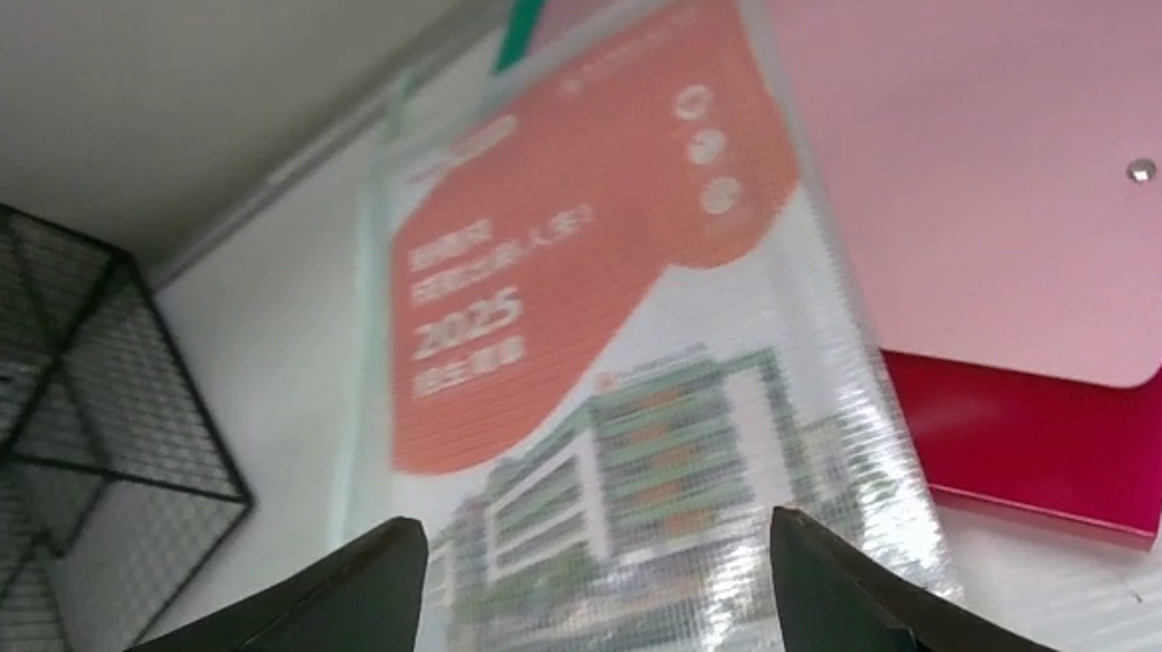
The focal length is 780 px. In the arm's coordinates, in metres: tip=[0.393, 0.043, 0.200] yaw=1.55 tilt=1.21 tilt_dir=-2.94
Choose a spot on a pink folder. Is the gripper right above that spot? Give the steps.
Pink folder: at (985, 93)
Going straight down, the gripper lands at: (813, 576)
Gap right in the image ≈ 0.074 m
Gap up in the image ≈ 0.166 m
Image right, in the arm's axes = (cos(yaw), sin(yaw)) = (cos(1.55), sin(1.55)) = (0.021, 1.000)
Image up, in the arm's axes = (-sin(yaw), cos(yaw)) = (-1.000, 0.021)
Move = gap right × image right + gap up × image up = 0.074 × (0.021, 1.000) + 0.166 × (-1.000, 0.021) = (-0.164, 0.077) m
Goal = tip + move = (0.393, 0.043) + (-0.164, 0.077) = (0.229, 0.120) m
Distance to move = √((-0.164)² + 0.077²) = 0.181 m
Lined up (within 0.02 m)? 0.181 ≥ 0.02, so no
